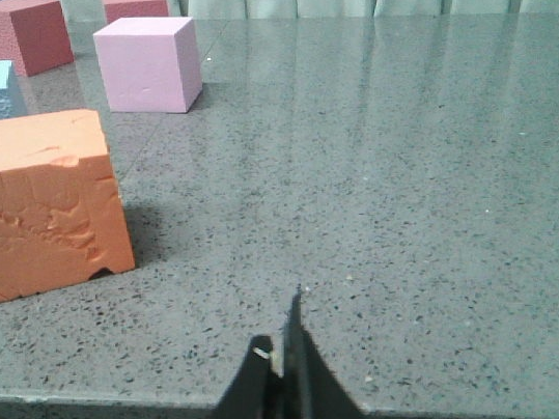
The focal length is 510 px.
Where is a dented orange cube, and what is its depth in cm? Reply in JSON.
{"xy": [38, 203], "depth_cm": 20.7}
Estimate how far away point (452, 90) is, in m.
0.435
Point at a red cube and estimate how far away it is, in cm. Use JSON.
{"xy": [22, 31], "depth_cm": 48.8}
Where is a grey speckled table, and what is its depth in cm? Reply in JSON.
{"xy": [411, 203], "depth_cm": 28.1}
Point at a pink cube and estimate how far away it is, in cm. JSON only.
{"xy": [146, 63], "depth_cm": 39.0}
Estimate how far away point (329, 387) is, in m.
0.088
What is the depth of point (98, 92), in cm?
45.9
